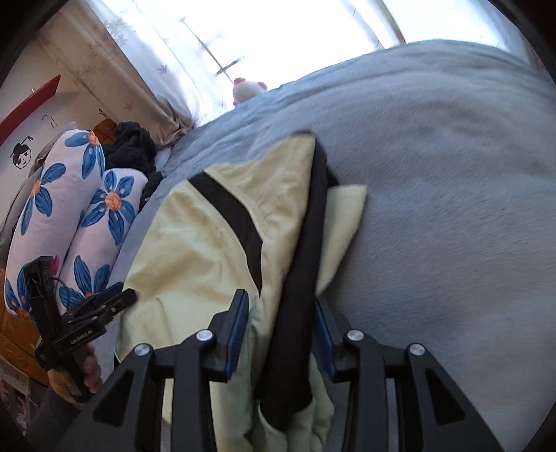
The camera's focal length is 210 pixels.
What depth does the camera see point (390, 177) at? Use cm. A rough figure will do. About 18 centimetres from the camera.
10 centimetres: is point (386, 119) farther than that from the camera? yes
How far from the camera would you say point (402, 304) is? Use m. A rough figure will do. It's 0.12 metres away.
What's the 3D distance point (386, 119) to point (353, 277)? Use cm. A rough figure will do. They're about 21 centimetres apart.
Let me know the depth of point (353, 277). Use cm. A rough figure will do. It's about 15 centimetres away.
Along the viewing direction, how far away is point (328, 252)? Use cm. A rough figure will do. Roughly 15 centimetres.
